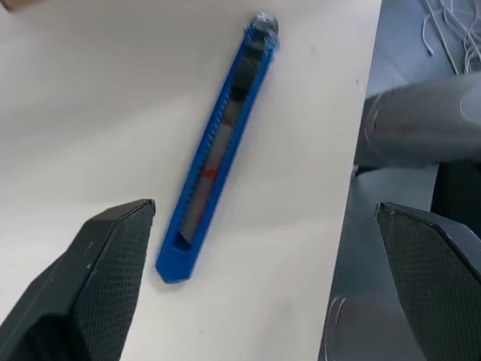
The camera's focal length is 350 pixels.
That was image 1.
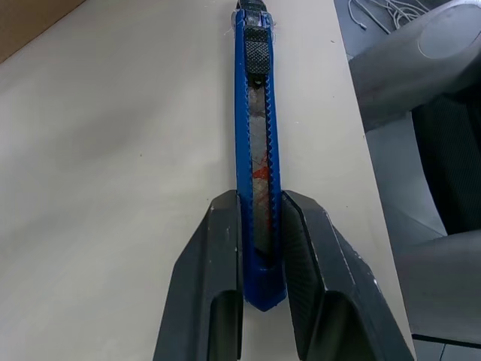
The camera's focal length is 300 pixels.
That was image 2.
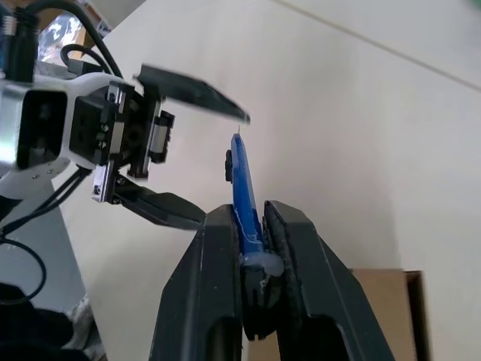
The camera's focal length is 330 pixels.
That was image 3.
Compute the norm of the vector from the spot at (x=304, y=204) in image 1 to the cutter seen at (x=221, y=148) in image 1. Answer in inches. Looks like 1.8 inches.
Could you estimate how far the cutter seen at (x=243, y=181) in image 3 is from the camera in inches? Close to 3.9 inches.
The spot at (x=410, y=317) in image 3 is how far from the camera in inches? Close to 6.4 inches.
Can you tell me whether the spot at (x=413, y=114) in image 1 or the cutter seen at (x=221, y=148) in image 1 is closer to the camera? The cutter seen at (x=221, y=148) in image 1.
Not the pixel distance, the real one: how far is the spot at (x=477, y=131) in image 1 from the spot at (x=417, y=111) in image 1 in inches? Somewhere around 2.5 inches.
